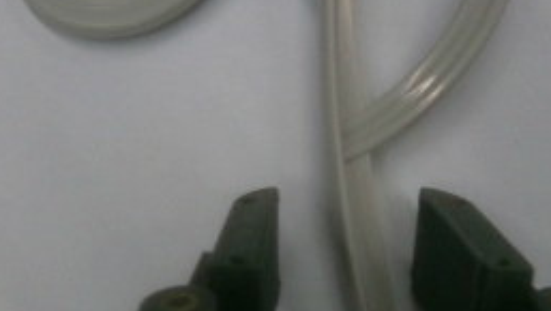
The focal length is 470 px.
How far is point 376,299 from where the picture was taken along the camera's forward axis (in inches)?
4.01

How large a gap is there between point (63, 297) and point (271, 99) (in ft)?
0.23

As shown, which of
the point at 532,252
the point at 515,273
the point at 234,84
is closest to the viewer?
the point at 515,273

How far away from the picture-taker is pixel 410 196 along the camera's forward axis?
110mm

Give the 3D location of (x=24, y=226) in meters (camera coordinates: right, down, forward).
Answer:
(-0.063, 0.018, 0.120)

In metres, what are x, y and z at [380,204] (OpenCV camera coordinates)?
(0.025, 0.012, 0.110)

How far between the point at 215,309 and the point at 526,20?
0.11 meters

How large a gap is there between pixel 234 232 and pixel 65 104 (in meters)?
0.07

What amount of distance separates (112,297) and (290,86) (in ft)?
0.22

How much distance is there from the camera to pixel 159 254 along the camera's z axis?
0.375ft

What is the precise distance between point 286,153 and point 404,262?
4.0cm

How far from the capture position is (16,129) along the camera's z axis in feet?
0.42

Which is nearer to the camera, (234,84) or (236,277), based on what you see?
(236,277)

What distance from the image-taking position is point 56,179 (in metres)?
0.12

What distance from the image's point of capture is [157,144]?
0.400ft

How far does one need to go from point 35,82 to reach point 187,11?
45 millimetres

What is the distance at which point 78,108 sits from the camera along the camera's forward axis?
12.7 centimetres

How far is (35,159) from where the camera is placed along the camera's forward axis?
125 millimetres

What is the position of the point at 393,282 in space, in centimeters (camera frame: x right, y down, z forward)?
(2.5, 2.7, 9.7)

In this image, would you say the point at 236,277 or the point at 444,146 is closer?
the point at 236,277

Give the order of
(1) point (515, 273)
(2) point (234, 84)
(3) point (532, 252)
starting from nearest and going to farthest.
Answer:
1. (1) point (515, 273)
2. (3) point (532, 252)
3. (2) point (234, 84)

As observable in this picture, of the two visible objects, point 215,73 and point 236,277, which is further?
point 215,73

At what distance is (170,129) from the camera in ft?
0.40
